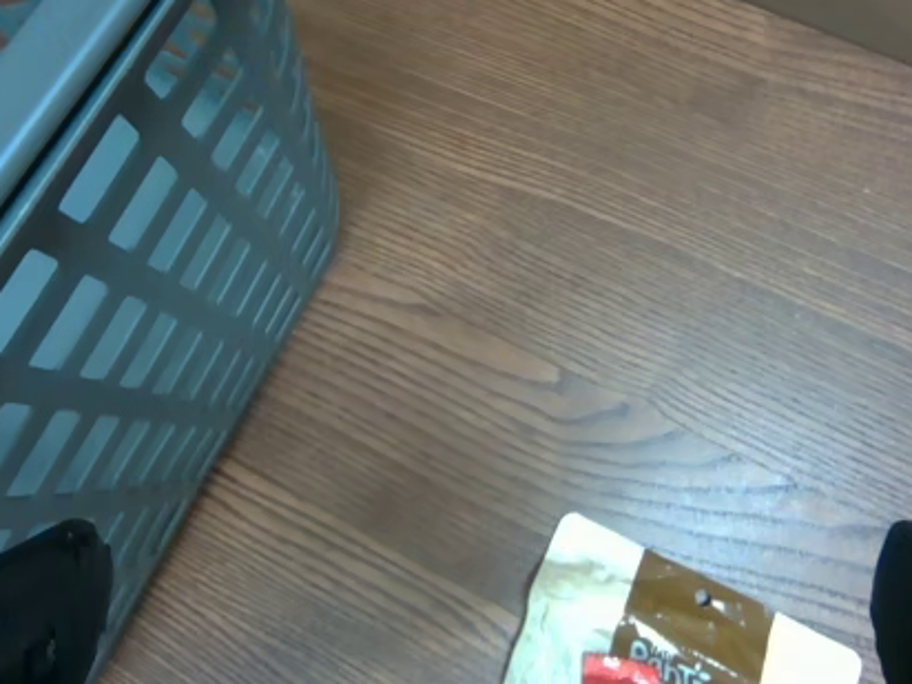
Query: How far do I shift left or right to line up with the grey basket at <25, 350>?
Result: 11.8 cm left
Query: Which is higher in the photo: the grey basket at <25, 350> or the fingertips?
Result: the grey basket at <25, 350>
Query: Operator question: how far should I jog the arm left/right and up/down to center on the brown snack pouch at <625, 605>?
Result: 6.9 cm right / 20.8 cm down
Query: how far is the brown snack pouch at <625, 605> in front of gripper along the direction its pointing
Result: 17.7 cm
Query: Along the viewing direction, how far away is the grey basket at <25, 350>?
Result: 18.6 cm
